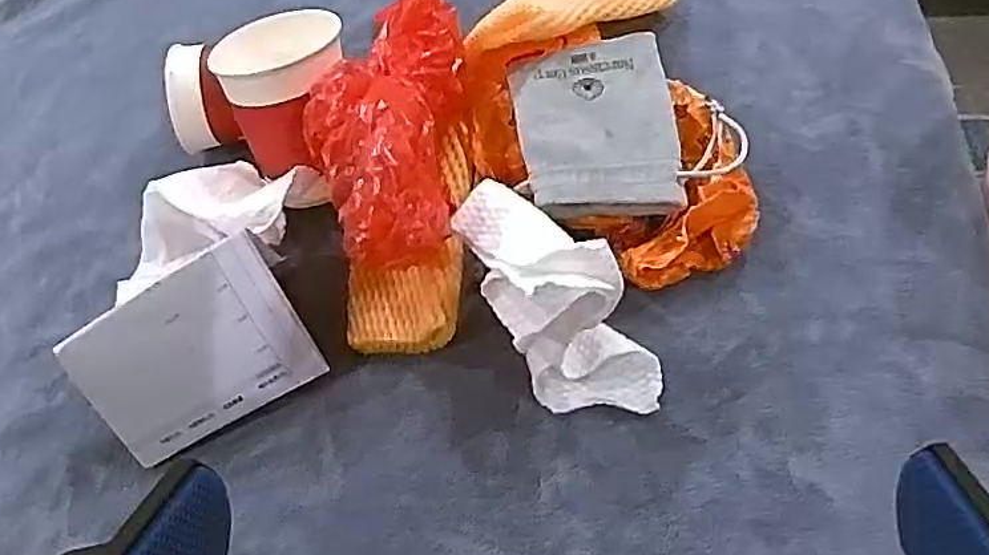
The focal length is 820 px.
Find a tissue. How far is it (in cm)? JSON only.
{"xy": [549, 287], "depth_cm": 30.3}
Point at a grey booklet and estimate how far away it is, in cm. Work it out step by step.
Location: (593, 108)
Endpoints: (522, 149), (674, 118)
Span in pixels = √((674 - 522)² + (149 - 118)²) = 155 px
Actual span ≈ 7.3 cm
Depth = focal length × actual span / span in pixels = 820 × 7.3 / 155 = 38.6 cm
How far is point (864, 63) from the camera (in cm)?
44.3
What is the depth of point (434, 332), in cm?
36.1
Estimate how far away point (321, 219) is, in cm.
42.5
